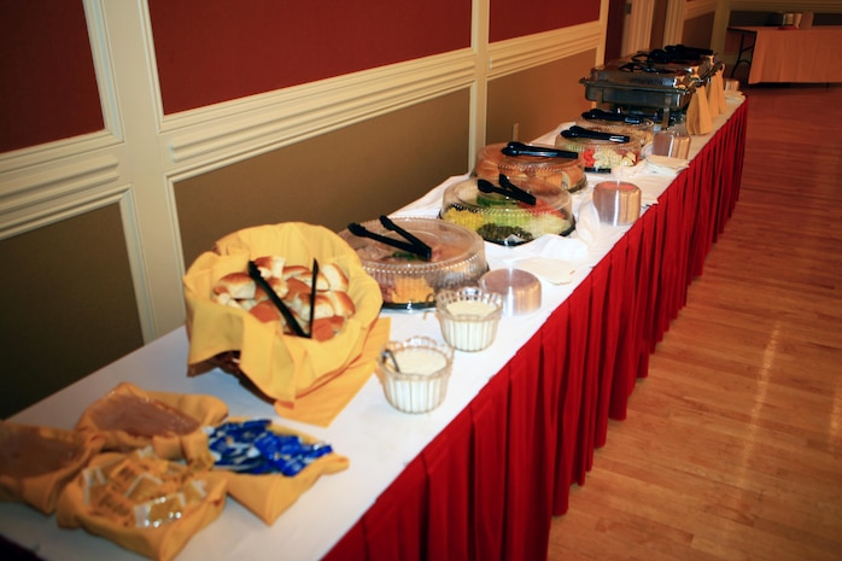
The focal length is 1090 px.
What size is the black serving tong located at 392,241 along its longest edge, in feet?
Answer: 0.7
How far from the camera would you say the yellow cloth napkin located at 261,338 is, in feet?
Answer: 6.9
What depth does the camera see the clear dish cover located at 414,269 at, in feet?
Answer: 8.4
